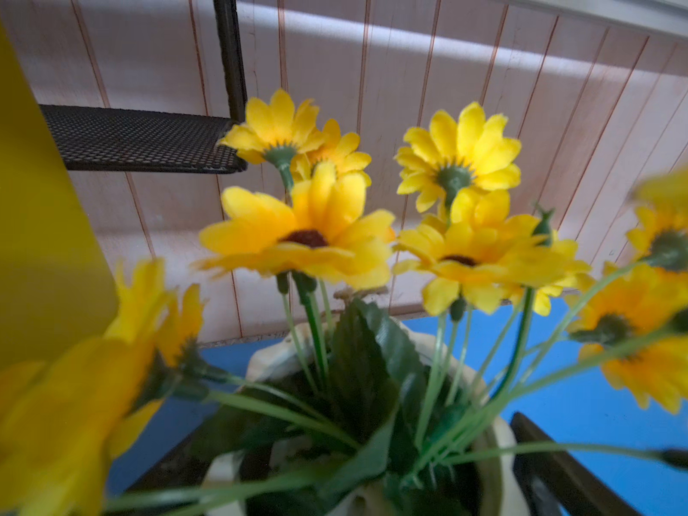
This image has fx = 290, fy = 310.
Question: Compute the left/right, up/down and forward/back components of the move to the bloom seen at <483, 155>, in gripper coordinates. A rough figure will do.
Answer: Right by 2 inches, then up by 3 inches, then forward by 3 inches.

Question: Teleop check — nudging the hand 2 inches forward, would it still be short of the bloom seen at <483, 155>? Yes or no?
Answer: Yes.

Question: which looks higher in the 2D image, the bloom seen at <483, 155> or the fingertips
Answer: The bloom seen at <483, 155>.

